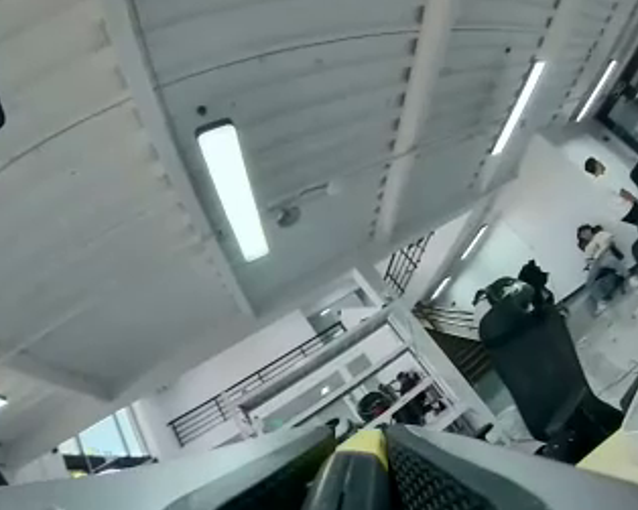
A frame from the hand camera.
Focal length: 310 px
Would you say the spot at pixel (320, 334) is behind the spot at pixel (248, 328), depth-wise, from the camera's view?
yes
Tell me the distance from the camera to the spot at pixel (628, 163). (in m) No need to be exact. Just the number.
3.6
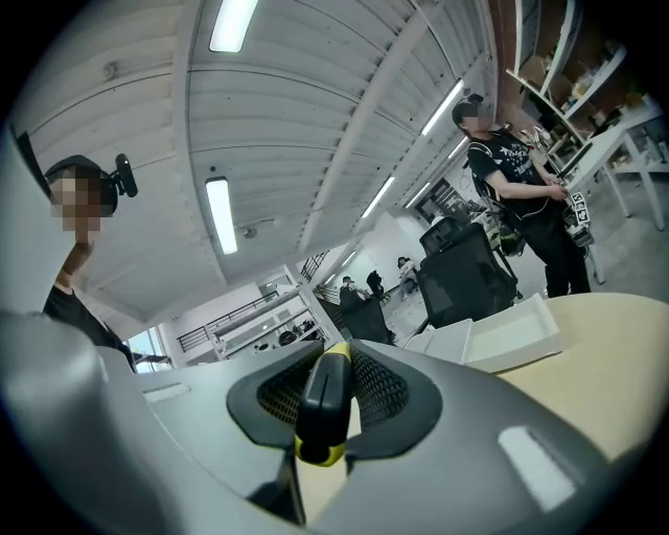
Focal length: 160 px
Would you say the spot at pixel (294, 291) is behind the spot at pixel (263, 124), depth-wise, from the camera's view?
yes
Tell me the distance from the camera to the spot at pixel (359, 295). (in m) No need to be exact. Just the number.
1.4
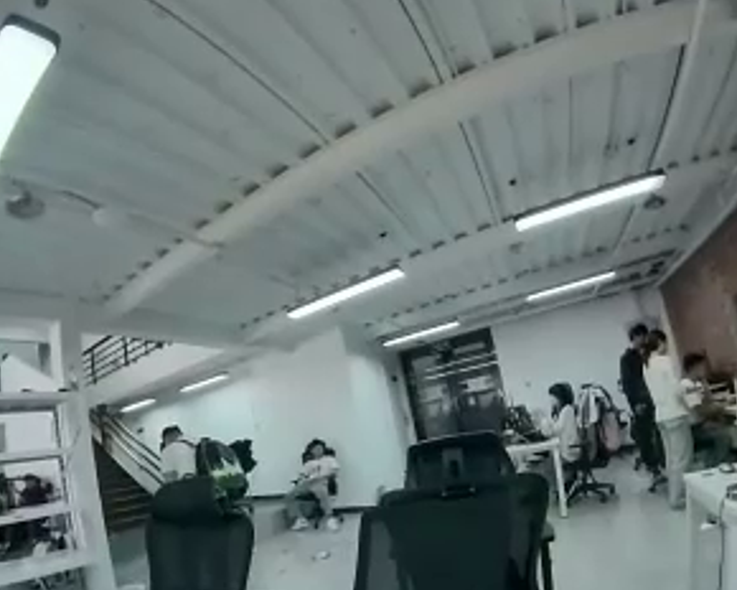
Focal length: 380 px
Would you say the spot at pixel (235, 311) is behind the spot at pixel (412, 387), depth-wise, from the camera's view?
no
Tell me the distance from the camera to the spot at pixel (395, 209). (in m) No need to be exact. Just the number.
3.3
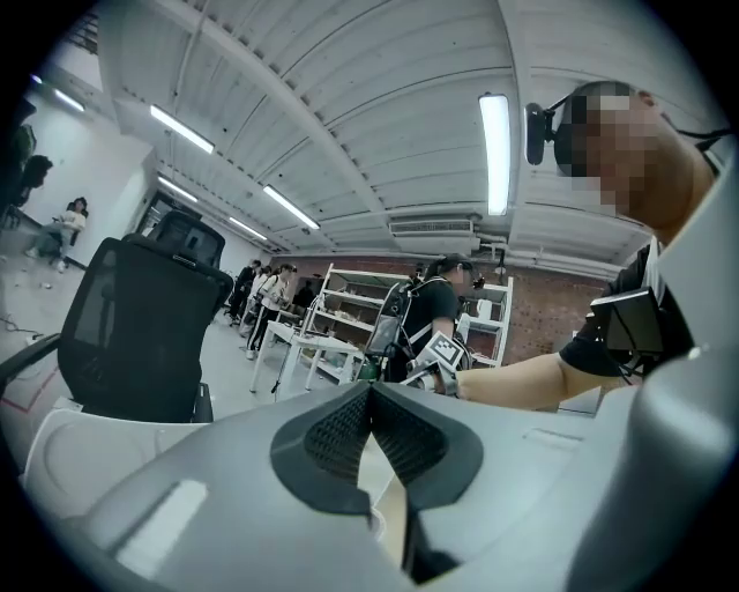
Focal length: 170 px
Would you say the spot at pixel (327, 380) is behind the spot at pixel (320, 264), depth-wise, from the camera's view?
no
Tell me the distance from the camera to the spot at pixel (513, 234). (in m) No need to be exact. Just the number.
1.9
